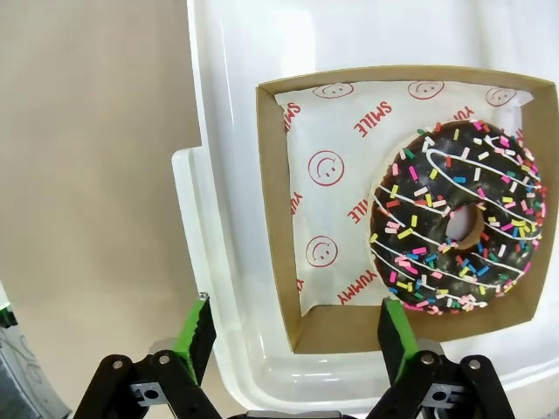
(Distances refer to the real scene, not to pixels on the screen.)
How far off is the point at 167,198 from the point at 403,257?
132 mm

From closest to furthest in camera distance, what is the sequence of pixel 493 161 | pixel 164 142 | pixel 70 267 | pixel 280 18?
pixel 493 161, pixel 280 18, pixel 164 142, pixel 70 267

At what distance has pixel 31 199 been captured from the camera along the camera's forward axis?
0.634 ft

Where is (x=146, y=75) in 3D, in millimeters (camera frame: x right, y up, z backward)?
(-77, 81, -159)

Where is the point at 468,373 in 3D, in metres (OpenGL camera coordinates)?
(0.059, -0.049, -0.078)

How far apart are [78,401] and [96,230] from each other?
23.6cm

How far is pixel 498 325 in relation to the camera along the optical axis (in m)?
0.14

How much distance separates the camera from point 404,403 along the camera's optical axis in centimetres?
7.0

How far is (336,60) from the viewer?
0.453 feet

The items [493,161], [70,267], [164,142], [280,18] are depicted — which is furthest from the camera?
[70,267]

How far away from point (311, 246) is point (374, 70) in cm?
9.2

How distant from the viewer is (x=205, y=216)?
0.15 m

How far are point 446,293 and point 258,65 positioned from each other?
139 millimetres

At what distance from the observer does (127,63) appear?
0.517ft

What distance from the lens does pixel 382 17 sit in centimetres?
12.7

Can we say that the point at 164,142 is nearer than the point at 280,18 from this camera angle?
No

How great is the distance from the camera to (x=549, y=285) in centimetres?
15.7

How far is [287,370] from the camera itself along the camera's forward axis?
0.19 metres

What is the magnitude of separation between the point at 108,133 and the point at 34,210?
0.10 m

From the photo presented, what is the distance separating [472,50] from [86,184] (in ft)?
0.80

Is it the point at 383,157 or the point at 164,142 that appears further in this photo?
the point at 164,142

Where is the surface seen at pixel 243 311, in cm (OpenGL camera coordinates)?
(-2.1, -5.3, -17.0)

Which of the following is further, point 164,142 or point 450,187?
point 164,142
